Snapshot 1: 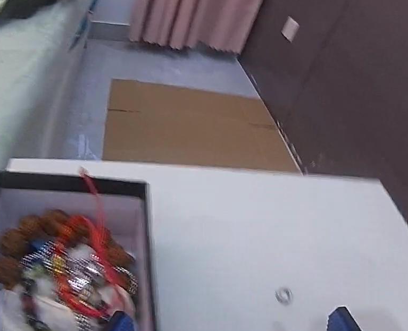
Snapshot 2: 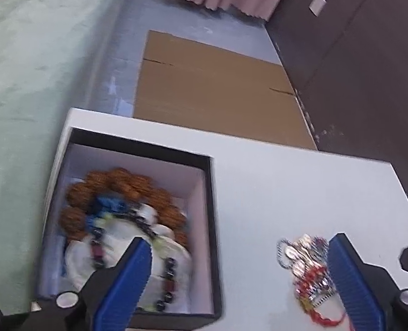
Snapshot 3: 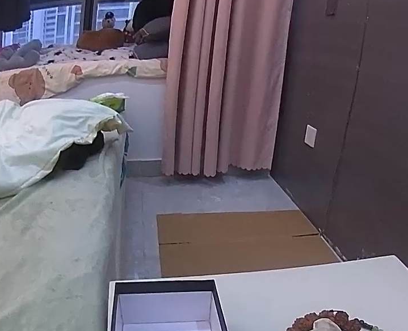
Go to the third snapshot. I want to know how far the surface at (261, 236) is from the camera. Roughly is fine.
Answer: About 1391 millimetres.
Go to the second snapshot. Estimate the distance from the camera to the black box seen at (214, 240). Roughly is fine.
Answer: That's 187 millimetres.
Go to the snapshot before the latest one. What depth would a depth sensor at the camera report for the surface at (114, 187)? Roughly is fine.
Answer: Depth: 211 millimetres.
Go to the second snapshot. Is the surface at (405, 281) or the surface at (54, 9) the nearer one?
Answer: The surface at (405, 281), by the look of it.
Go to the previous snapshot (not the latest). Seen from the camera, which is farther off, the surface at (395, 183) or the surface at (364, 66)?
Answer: That's the surface at (364, 66).
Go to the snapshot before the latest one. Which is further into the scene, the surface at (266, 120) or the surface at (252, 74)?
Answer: I'd go with the surface at (252, 74).
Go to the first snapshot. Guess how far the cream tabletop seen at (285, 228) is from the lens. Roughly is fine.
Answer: Maybe 295 millimetres.
